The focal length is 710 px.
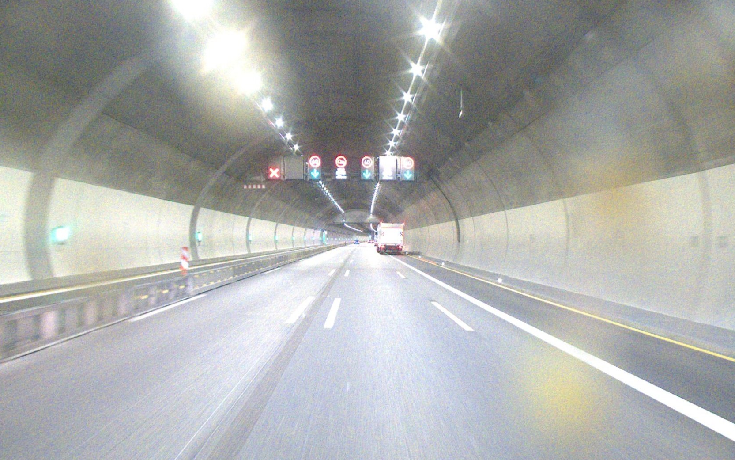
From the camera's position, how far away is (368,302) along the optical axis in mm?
17948

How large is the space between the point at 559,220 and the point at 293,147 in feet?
85.4

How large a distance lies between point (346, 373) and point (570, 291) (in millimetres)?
16322

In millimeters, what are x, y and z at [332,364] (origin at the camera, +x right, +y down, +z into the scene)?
(-443, 1612, 8982)

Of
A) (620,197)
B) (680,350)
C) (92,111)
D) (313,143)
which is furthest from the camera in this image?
(313,143)

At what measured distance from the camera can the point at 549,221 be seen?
88.5 feet

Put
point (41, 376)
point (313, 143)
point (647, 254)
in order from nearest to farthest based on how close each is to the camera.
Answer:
1. point (41, 376)
2. point (647, 254)
3. point (313, 143)

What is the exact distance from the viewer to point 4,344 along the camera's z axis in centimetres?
844

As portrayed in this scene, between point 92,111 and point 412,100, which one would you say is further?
point 412,100

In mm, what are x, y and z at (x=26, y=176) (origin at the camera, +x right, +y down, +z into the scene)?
(-9537, -1432, 20126)

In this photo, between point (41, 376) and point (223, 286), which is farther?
point (223, 286)

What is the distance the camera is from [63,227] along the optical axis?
23.3 meters

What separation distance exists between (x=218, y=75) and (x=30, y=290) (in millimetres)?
11386

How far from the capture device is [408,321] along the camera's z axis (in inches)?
545

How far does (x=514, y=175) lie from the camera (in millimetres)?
29950

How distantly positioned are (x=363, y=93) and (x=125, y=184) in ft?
38.1

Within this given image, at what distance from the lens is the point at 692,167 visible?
15.0m

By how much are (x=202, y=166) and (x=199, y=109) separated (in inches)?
330

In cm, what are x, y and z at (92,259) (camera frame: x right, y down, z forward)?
(-978, 101, 2556)

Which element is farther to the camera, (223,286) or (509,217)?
(509,217)

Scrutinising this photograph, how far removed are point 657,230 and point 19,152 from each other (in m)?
16.5

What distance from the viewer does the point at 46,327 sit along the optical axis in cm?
1156

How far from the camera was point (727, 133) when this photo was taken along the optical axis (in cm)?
1331
